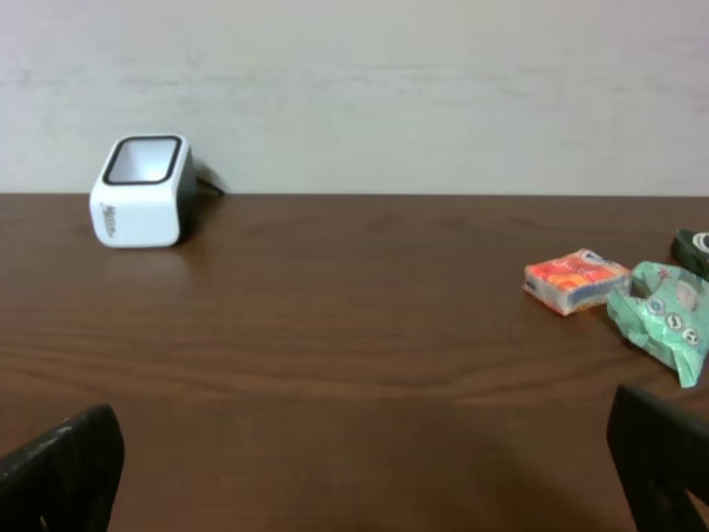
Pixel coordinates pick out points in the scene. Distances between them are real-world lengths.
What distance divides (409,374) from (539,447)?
0.096m

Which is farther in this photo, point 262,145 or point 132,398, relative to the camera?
point 262,145

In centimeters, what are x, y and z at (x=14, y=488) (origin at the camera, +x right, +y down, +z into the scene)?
(-4.6, 3.0, 6.5)

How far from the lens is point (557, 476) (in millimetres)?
273

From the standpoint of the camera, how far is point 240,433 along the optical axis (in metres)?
0.300

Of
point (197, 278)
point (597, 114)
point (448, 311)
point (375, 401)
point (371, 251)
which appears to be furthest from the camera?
point (597, 114)

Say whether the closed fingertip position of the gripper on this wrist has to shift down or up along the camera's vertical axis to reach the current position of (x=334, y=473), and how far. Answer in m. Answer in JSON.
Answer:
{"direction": "down", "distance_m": 0.085}

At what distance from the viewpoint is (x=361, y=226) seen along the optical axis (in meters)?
0.541

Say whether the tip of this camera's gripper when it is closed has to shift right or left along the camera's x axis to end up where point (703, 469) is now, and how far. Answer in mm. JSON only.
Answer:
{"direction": "right", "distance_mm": 51}

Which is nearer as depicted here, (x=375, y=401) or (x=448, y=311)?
(x=375, y=401)

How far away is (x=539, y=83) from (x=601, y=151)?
119mm

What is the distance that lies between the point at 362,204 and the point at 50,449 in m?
0.533

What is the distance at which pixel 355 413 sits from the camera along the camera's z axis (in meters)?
0.314

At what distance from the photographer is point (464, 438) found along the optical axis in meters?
0.296

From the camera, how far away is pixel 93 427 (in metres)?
0.082

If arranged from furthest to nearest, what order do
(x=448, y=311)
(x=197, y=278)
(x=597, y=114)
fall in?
(x=597, y=114)
(x=197, y=278)
(x=448, y=311)

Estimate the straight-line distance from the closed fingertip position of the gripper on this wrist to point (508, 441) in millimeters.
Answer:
232

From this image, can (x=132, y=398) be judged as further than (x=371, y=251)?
No

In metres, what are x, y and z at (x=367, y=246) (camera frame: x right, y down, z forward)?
(0.013, -0.021, 0.504)

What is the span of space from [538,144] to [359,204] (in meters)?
0.225

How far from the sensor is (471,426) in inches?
11.97

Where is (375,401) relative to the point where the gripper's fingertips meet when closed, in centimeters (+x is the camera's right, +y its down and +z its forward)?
(1.5, 5.6, 22.8)

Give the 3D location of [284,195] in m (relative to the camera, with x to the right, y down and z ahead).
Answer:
(-0.091, -0.091, 0.619)

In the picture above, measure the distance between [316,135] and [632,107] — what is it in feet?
1.200

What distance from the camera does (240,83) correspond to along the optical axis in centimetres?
53.4

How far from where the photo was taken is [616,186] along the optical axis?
59.7 centimetres

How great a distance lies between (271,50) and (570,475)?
477 mm
